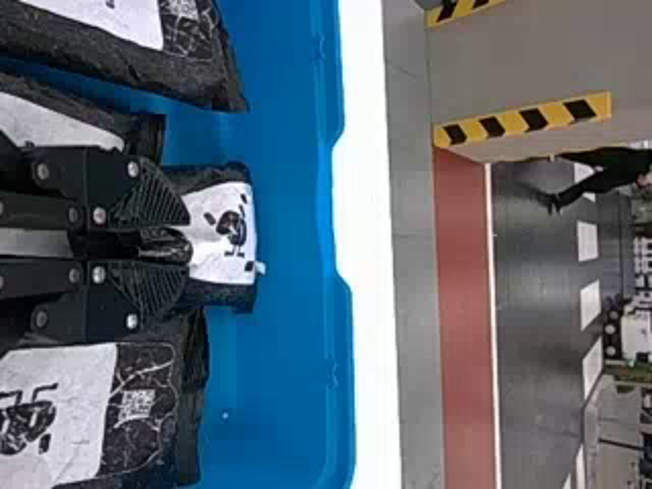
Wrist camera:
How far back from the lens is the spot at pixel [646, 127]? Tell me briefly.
It's roughly 6.7 ft from the lens.
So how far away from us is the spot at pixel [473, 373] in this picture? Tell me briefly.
Approximately 8.3 ft.
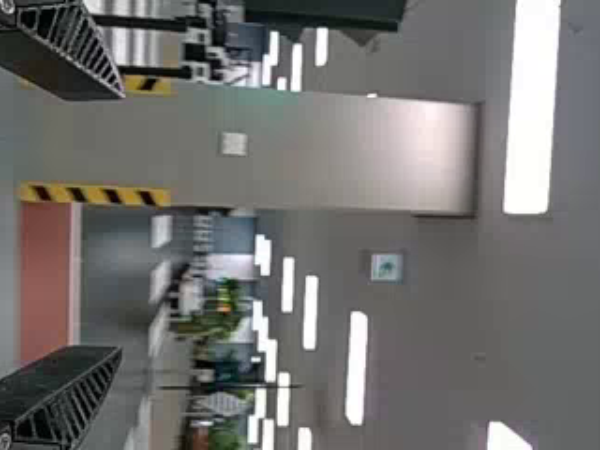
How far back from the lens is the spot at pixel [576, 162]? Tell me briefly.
It's roughly 6.2 ft from the lens.
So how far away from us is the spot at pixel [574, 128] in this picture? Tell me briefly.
Approximately 6.2 ft.
